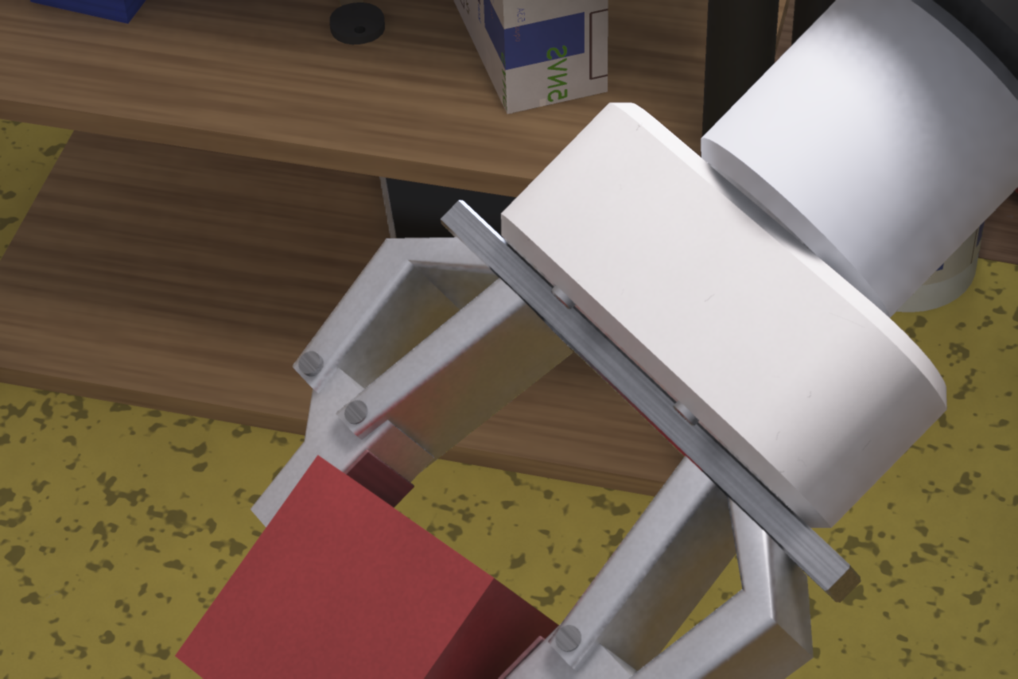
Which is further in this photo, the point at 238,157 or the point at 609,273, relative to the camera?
the point at 238,157

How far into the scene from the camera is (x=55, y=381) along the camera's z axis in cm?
89.3

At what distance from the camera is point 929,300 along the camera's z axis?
0.912 meters

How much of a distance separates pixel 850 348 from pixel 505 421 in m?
0.490

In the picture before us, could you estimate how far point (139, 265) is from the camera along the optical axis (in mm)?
932

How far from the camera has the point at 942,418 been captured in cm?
87.7

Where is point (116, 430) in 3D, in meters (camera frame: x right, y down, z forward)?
(-0.151, 0.035, 0.884)

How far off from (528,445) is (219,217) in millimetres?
180

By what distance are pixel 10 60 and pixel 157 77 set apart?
53mm

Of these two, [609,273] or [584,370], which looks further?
[584,370]

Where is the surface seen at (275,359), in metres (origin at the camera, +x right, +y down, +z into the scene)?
(-0.091, 0.008, 0.894)

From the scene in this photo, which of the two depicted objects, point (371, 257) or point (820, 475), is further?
point (371, 257)

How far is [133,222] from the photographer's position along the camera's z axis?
0.949 metres

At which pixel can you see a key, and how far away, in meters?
(356, 22), 0.805 meters

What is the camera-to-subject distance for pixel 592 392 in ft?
2.880

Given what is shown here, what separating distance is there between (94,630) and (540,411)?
0.185 metres

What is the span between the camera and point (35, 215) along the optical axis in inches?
37.54

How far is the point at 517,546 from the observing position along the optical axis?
2.756ft
